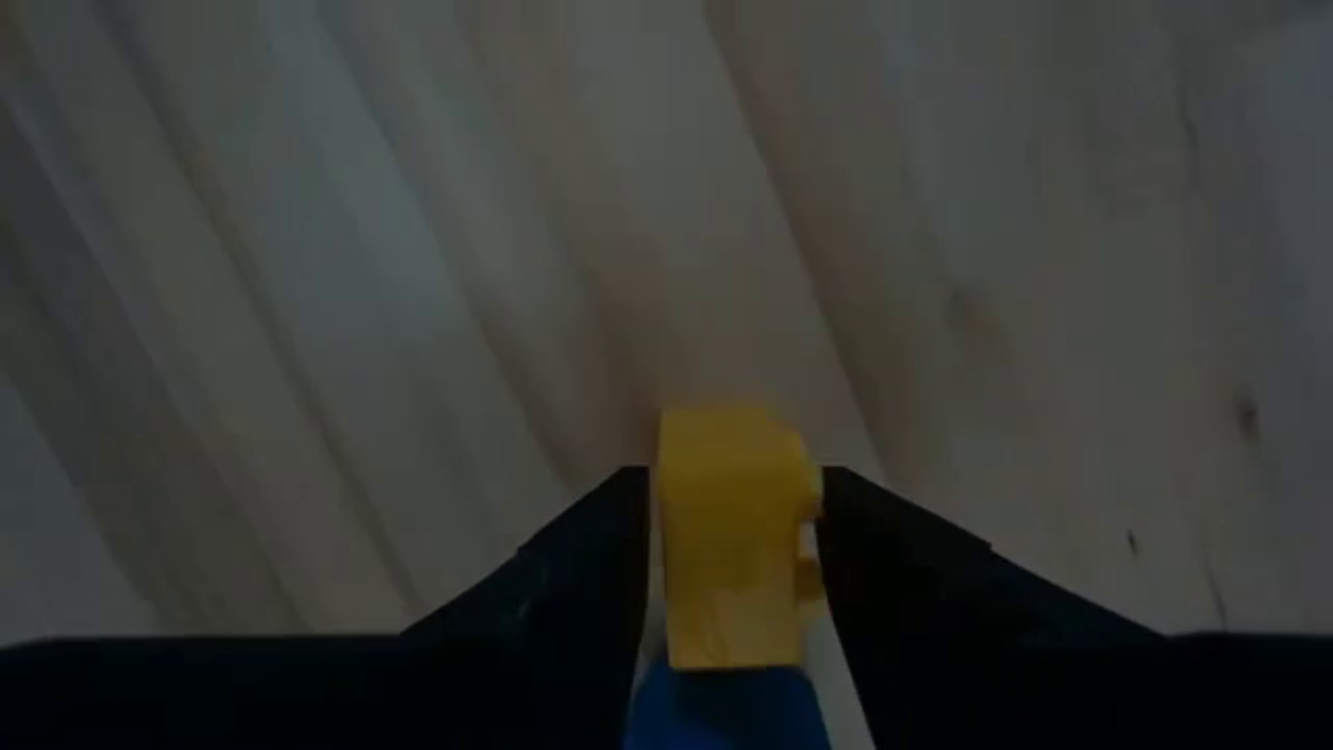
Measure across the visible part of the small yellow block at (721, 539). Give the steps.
Real size ≈ 1.9 cm
Opposite edges: (663, 539), (798, 539)
Apparent size = 798 − 663 = 135 px
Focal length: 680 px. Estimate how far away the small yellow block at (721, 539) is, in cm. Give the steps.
Distance from the camera = focal length × real size ÷ apparent size = 680 × 1.9 ÷ 135 = 9.6 cm
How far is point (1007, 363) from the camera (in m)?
0.120
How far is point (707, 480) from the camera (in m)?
0.095
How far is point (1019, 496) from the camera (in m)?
0.125
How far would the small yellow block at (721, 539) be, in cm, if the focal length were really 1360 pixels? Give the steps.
Distance from the camera = focal length × real size ÷ apparent size = 1360 × 1.9 ÷ 135 = 19.1 cm
